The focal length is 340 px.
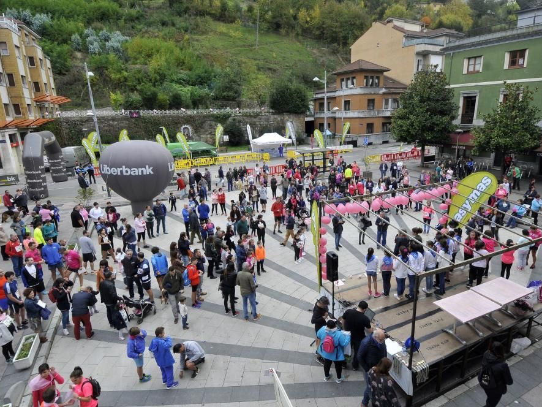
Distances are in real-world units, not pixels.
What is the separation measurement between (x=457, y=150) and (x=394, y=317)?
22.6 meters

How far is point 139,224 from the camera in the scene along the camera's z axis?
1342 cm

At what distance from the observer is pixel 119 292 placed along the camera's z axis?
35.0 feet

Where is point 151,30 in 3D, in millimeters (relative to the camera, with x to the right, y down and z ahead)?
(-22998, -33409, 66278)

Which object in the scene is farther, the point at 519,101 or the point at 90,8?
the point at 90,8

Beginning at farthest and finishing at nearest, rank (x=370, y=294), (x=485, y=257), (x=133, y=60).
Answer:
(x=133, y=60) > (x=370, y=294) > (x=485, y=257)

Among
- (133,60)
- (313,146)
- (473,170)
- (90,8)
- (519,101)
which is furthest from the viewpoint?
(90,8)

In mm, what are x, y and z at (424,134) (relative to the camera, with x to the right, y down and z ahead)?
(11678, -5250, 25479)

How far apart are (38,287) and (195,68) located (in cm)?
5093

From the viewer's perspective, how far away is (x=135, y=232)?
12344mm

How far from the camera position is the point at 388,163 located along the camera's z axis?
2966 cm

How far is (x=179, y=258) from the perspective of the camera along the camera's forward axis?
32.6ft

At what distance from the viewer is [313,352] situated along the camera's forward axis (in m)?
7.63

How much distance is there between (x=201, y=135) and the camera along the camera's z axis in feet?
151

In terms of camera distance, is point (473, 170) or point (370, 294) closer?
point (370, 294)

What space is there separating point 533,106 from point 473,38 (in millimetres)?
7795

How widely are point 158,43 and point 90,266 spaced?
2205 inches

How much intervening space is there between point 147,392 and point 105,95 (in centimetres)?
4920

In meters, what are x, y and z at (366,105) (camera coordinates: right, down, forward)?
(12.49, -12.82, 43.87)

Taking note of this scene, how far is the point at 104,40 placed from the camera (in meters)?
56.6

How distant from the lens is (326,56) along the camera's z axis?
256 feet

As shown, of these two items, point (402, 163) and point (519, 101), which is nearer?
point (519, 101)

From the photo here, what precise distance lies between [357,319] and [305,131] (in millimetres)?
47957
